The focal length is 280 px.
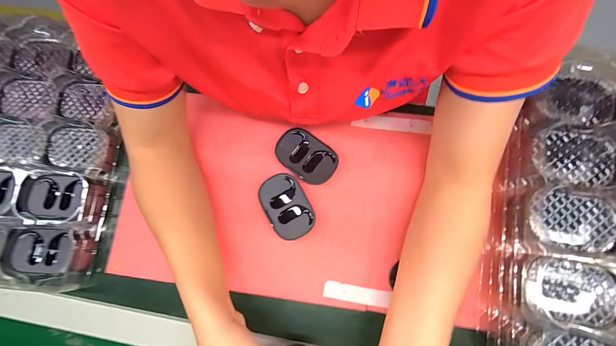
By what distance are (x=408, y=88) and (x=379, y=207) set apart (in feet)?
0.542

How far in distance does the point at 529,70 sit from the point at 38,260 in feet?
1.908

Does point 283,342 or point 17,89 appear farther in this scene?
point 17,89

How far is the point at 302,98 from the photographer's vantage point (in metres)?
0.310

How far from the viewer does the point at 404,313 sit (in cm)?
27.9

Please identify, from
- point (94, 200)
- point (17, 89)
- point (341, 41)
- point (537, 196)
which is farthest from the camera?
point (17, 89)

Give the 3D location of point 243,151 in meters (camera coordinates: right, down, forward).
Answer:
(-0.093, -0.031, 0.415)

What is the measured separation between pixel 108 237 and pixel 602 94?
0.662m

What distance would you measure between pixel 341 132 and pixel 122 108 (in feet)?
0.872

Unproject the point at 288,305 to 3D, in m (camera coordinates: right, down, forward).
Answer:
(-0.032, 0.222, 0.475)

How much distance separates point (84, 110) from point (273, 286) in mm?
382

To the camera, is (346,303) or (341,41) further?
(346,303)

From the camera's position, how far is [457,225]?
28.1cm

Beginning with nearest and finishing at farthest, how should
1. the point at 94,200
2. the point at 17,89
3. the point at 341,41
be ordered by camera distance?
the point at 341,41 < the point at 94,200 < the point at 17,89

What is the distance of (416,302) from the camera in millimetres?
275

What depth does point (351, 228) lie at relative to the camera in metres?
0.381

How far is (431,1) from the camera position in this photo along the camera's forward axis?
19.1 cm

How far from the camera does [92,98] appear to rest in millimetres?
434

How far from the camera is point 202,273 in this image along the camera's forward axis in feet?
1.000

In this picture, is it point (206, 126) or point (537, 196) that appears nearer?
point (537, 196)

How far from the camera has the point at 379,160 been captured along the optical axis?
0.391 metres

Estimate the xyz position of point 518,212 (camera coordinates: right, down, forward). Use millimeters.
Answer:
(235, 44, 311)

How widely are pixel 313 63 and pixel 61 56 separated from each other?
0.432 metres
